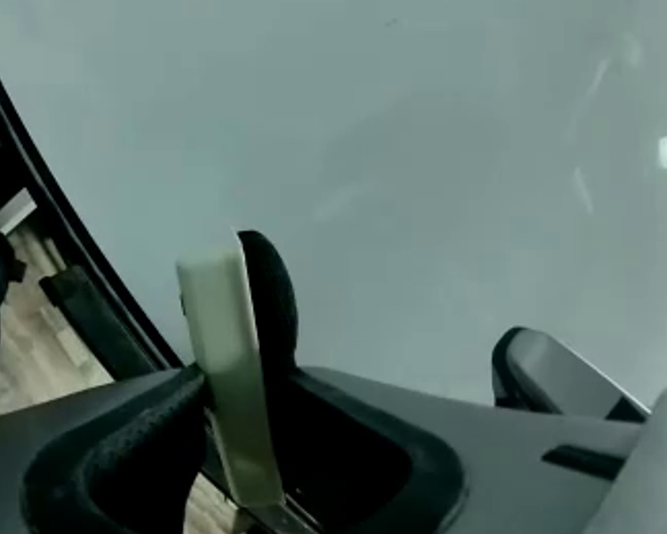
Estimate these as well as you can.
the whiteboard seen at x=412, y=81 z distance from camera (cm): 15.2
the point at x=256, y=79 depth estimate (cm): 13.1
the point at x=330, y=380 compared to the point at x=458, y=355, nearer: point at x=330, y=380
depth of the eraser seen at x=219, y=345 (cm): 8.7
